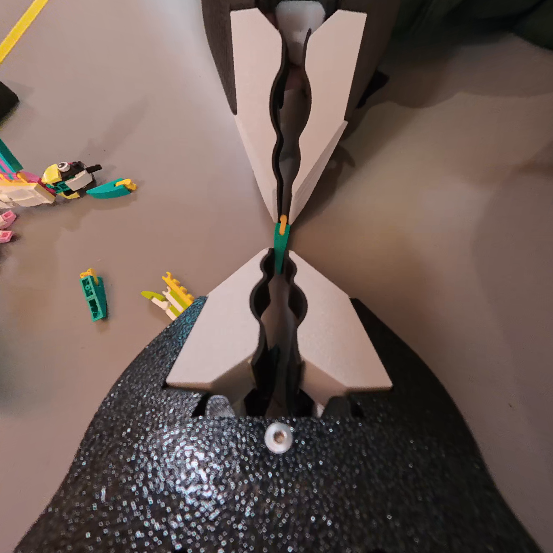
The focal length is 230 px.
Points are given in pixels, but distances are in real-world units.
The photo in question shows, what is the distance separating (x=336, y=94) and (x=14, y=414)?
0.899 feet

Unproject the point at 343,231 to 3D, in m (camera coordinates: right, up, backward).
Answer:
(0.045, 0.030, -0.155)

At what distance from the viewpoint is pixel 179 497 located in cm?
4.2

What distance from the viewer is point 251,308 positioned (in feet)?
0.296

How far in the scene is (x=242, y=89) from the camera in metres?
0.121

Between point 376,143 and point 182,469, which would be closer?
point 182,469

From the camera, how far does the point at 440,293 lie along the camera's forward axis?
0.134 meters

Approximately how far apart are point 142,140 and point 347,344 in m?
0.243

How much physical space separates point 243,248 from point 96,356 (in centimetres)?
12.2

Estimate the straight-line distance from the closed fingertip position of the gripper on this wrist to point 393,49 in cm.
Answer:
20.3

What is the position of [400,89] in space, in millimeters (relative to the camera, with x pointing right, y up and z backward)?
(97, 146, -181)

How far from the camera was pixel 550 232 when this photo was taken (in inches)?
5.30

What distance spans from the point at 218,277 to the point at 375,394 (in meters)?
0.121

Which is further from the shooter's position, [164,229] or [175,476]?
[164,229]

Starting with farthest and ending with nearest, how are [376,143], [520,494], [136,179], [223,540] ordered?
[136,179], [376,143], [520,494], [223,540]

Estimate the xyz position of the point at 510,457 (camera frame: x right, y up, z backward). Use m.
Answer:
(0.110, -0.085, -0.108)

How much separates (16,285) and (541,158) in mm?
383

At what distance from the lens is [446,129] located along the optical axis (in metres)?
0.165

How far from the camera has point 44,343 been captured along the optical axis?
16.4 centimetres

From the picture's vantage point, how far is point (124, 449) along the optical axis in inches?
2.00

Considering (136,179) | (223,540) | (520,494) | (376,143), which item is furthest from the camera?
(136,179)

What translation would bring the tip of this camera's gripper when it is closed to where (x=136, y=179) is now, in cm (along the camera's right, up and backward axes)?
(-11.8, 6.7, -4.4)

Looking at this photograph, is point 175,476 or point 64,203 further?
point 64,203

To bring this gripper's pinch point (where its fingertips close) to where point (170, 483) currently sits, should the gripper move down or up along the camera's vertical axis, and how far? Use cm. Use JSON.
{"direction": "down", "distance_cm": 5.4}

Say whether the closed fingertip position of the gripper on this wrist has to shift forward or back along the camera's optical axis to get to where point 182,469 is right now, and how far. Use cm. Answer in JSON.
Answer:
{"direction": "back", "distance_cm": 10.7}

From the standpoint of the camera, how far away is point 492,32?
18.3cm

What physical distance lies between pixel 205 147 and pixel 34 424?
0.229 meters
